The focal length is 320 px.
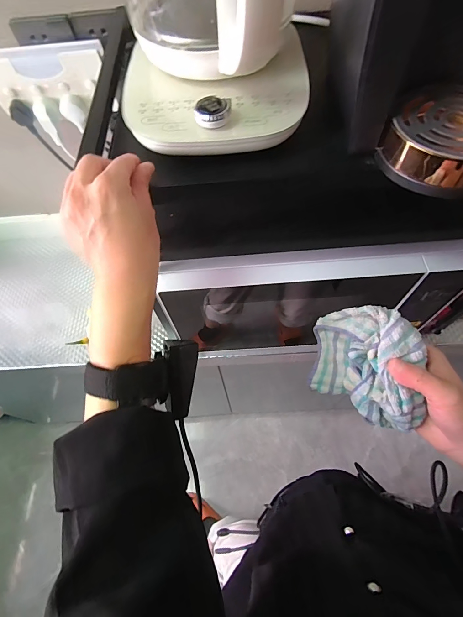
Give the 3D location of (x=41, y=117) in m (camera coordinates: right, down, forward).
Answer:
(-0.297, -0.298, 0.498)

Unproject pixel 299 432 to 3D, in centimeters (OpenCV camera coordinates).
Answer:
(27.3, 50.2, 128.7)

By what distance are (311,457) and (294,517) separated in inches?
36.56

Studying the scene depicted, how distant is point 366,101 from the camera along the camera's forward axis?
0.250 m

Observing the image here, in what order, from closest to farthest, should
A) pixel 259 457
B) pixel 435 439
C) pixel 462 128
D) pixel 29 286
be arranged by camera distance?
1. pixel 462 128
2. pixel 435 439
3. pixel 29 286
4. pixel 259 457

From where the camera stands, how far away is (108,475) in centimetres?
21.9

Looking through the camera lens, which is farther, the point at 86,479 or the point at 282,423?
the point at 282,423

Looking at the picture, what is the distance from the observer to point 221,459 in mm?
1251

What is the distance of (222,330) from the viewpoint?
1570mm

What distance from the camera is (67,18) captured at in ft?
1.452

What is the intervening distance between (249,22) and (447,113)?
0.573 feet

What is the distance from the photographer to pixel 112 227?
0.789 feet

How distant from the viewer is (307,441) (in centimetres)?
127.5

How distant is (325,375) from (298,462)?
107.9 cm

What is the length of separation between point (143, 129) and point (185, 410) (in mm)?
257

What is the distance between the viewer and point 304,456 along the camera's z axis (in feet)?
4.111

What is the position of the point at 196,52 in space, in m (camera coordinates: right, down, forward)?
(-0.030, -0.220, 0.275)

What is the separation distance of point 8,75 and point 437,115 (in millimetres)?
561

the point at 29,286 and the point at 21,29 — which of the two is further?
the point at 29,286

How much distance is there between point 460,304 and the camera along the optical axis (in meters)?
0.550

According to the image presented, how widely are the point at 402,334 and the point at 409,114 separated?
182 millimetres

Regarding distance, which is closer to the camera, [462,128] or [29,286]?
[462,128]

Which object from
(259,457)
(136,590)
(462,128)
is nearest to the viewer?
(136,590)
